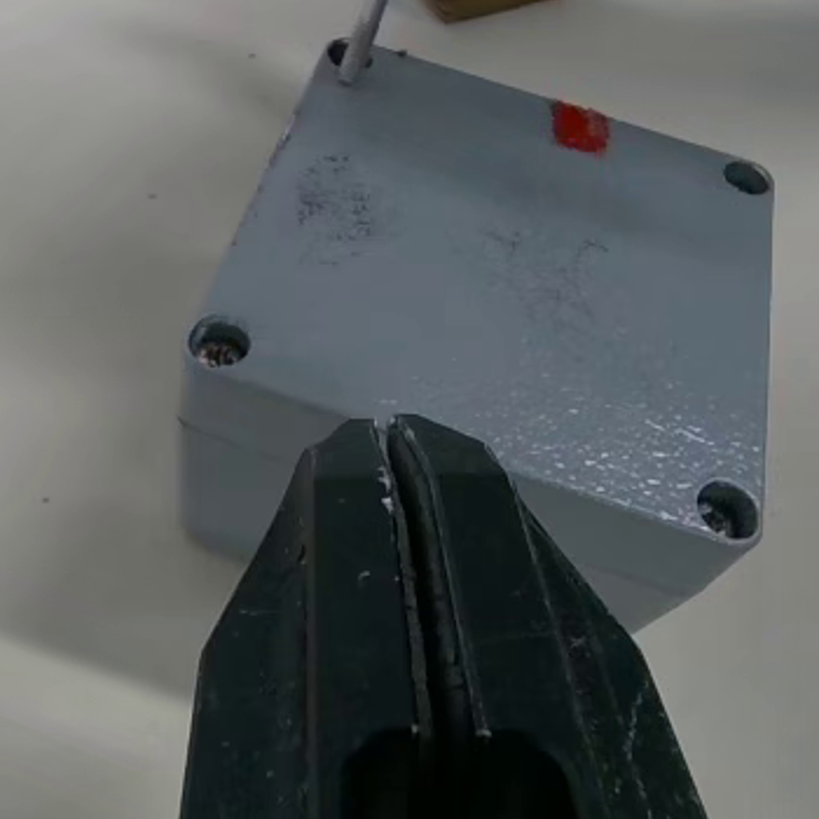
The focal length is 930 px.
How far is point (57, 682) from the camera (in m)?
0.13
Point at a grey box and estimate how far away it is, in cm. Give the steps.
Position in the image: (520, 270)
Opposite edges: (214, 286), (766, 386)
Apparent size = √((766 - 214)² + (386 - 286)²) = 561 px
Actual size ≈ 7.1 cm
Depth = focal length · actual size / apparent size = 930 · 7.1 / 561 = 11.8 cm
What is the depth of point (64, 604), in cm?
13.5
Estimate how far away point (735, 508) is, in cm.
10.7
